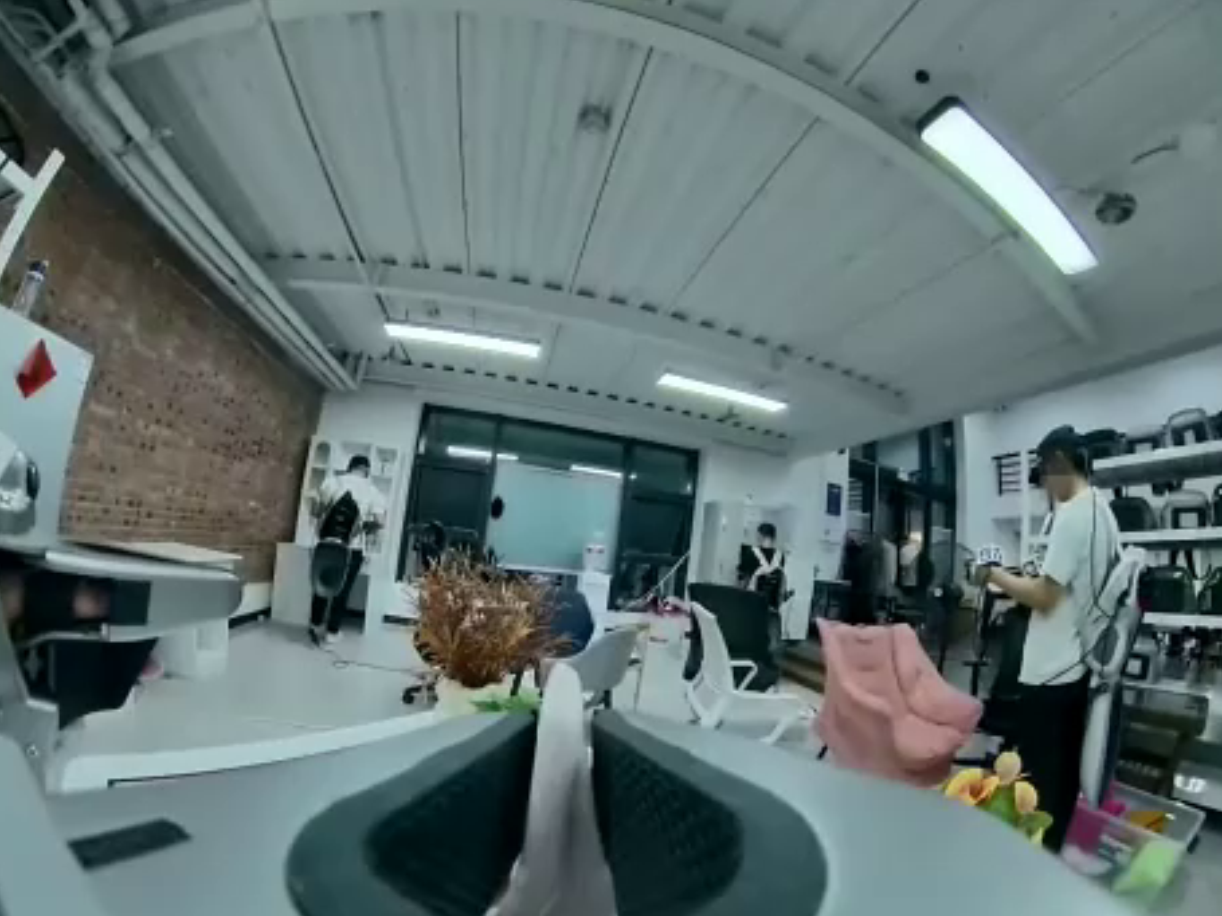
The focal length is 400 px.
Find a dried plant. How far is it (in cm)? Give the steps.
Location: (495, 627)
Edge pixels: (417, 604), (546, 651)
Span in the image = √((546 - 417)² + (651 - 604)²) = 137 px
Real span ≈ 18.5 cm
Distance = focal length · real span / span in the image = 400 · 18.5 / 137 = 54.0 cm
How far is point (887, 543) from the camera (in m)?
4.385
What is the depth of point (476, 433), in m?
4.326
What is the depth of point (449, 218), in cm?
201.3
